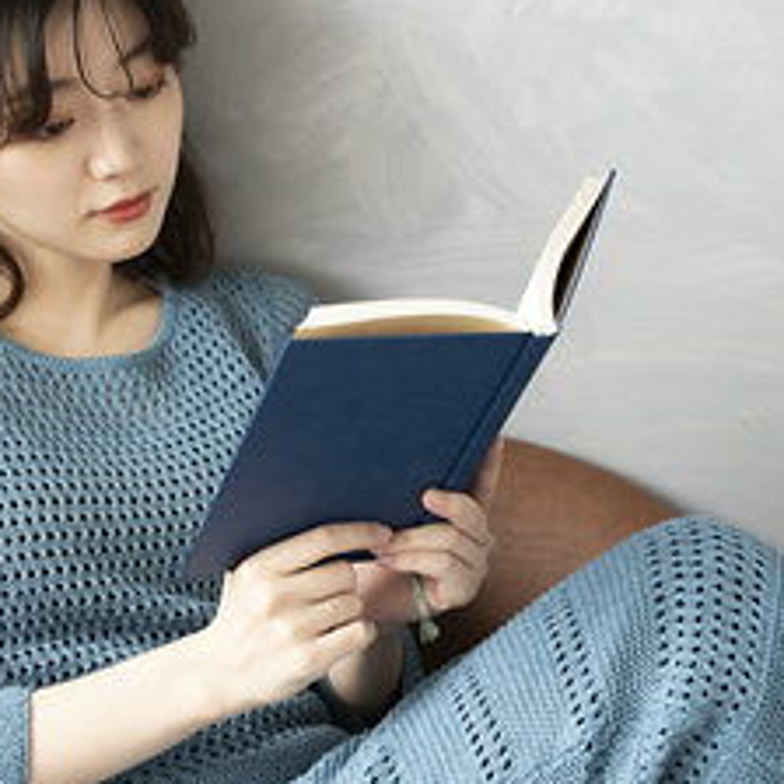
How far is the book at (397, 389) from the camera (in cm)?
103.1
